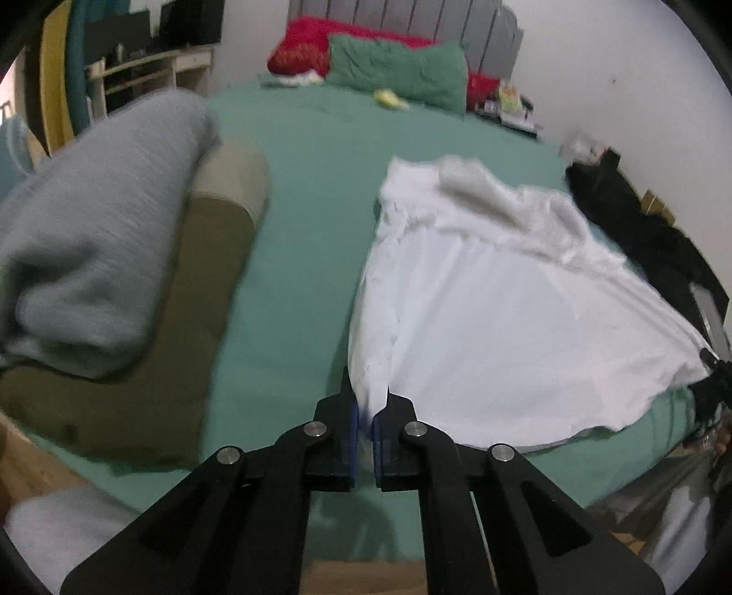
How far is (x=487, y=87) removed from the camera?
979 millimetres

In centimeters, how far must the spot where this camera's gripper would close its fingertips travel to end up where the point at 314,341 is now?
7.5

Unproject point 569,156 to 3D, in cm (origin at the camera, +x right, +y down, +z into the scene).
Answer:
(158.2, -110.0, 151.8)

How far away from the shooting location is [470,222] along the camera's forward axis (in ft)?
1.019

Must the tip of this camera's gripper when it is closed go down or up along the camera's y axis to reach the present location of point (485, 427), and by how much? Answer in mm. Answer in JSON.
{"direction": "down", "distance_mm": 48}

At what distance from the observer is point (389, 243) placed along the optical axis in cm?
25.6

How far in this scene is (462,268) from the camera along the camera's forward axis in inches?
10.26

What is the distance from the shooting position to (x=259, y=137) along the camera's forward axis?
44.8 centimetres

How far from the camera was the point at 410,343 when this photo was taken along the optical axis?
0.658 feet

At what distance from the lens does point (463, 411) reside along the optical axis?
16.8 cm

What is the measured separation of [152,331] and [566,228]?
516 millimetres

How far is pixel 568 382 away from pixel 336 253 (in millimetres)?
245

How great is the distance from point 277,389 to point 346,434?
0.344 feet

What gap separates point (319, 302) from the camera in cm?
22.1

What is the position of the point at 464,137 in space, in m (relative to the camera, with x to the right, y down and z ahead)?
(0.299, -0.480, 0.694)

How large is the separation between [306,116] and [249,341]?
0.621 metres

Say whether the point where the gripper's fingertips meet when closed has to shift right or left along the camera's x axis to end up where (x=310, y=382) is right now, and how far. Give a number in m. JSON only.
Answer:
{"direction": "left", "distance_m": 0.034}

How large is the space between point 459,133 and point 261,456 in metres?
0.906

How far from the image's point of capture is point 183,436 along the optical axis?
0.113 metres

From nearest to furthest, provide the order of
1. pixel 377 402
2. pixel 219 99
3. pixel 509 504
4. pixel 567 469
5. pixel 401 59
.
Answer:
pixel 509 504 < pixel 377 402 < pixel 567 469 < pixel 219 99 < pixel 401 59

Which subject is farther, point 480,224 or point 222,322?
point 480,224

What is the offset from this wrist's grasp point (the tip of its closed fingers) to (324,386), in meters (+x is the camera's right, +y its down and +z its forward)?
(-0.024, 0.021, 0.044)

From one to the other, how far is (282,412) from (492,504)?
0.441 ft

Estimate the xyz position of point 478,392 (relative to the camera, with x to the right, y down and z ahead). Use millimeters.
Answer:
(81, 64, 178)

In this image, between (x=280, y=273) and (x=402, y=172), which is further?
(x=402, y=172)

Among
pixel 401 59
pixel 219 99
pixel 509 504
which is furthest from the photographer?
pixel 401 59

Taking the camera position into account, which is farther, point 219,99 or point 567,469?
point 219,99
